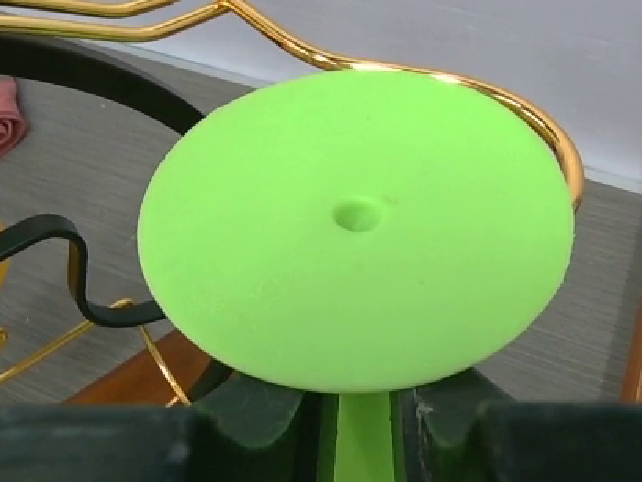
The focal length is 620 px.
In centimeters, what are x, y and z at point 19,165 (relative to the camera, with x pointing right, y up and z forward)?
(-24.2, 6.1, 51.6)

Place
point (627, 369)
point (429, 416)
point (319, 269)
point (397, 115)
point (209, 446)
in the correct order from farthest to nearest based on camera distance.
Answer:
point (627, 369) → point (397, 115) → point (319, 269) → point (429, 416) → point (209, 446)

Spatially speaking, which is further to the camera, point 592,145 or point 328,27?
point 328,27

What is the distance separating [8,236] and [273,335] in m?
0.141

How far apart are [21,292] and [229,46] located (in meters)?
0.276

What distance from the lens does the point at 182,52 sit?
0.599 metres

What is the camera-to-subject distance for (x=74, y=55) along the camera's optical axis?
16.5 centimetres

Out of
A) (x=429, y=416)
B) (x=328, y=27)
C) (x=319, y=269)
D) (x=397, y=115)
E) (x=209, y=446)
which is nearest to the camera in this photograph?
(x=209, y=446)

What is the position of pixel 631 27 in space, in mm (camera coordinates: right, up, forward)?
(198, 137, 375)

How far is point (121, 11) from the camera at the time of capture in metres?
0.177

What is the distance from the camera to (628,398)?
0.314 metres

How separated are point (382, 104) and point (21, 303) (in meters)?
0.383

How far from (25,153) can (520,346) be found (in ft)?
1.374

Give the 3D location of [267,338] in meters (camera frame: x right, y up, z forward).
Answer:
(-0.008, -0.014, 0.090)

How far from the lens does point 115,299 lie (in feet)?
1.395

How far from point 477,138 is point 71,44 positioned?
4.45 inches

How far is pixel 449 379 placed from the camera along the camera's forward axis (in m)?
0.090

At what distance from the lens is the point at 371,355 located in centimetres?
8.8

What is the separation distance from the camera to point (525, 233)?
0.323 ft

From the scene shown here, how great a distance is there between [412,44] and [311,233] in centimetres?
40.2

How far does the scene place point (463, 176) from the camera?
0.107 m

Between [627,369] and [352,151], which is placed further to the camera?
[627,369]
